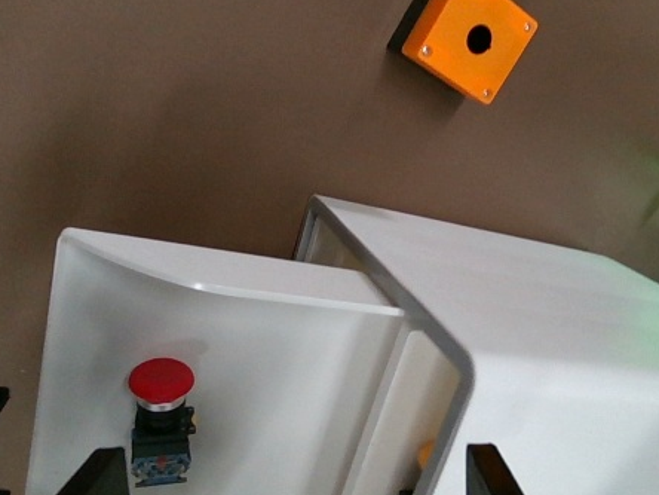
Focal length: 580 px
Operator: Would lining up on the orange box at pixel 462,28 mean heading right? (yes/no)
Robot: yes
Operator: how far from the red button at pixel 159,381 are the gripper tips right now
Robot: around 22 centimetres
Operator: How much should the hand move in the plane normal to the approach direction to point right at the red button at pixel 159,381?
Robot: left: 10 centimetres; down: 5 centimetres
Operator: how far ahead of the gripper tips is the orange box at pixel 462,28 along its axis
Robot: around 29 centimetres
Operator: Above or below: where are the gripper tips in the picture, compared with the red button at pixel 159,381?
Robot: below
